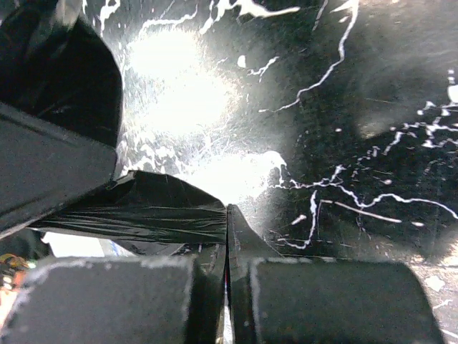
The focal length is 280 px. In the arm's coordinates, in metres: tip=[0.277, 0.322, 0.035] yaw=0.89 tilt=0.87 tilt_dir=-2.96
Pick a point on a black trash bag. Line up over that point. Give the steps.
Black trash bag: at (139, 216)
Going straight down, the gripper lands at: (261, 194)
Error right in the picture ≈ 0.007 m, ignoring height (the point only appears left of the landing spot because of the viewpoint)
Error up in the picture ≈ 0.021 m, ignoring height (the point only appears below the landing spot because of the viewpoint)
Picture right, in the arm's axes = (cos(yaw), sin(yaw)) = (cos(0.89), sin(0.89)) = (0.629, 0.777)
Picture up, in the arm's axes = (-sin(yaw), cos(yaw)) = (-0.777, 0.629)
Move = error right × picture right + error up × picture up = 0.007 × (0.629, 0.777) + 0.021 × (-0.777, 0.629) = (-0.012, 0.019) m
Target = tip + move = (0.277, 0.322) + (-0.012, 0.019) = (0.265, 0.341) m
Length of the move = √((-0.012)² + 0.019²) = 0.022 m
Already lined up (within 0.02 m)? 0.022 ≥ 0.02, so no
